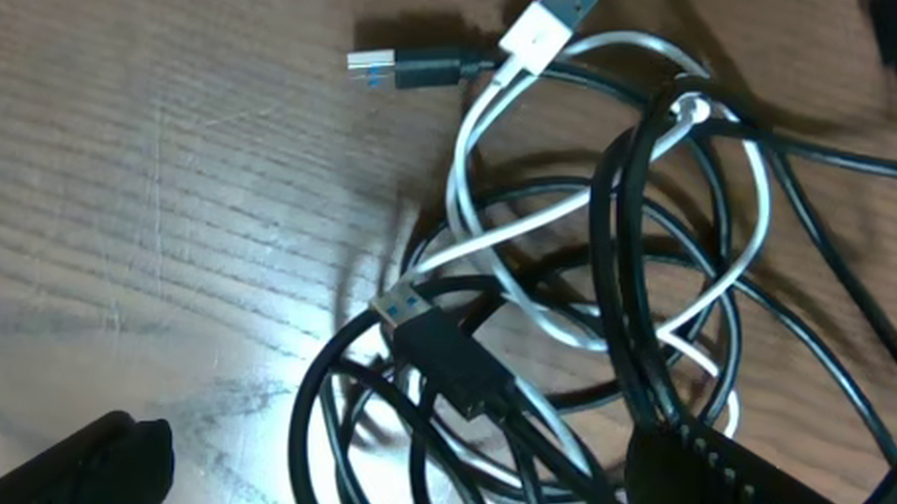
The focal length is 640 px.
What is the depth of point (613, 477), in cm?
22.2
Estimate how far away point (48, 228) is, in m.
0.20
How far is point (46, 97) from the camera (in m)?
0.18
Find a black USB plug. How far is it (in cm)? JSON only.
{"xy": [465, 372], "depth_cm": 14.5}
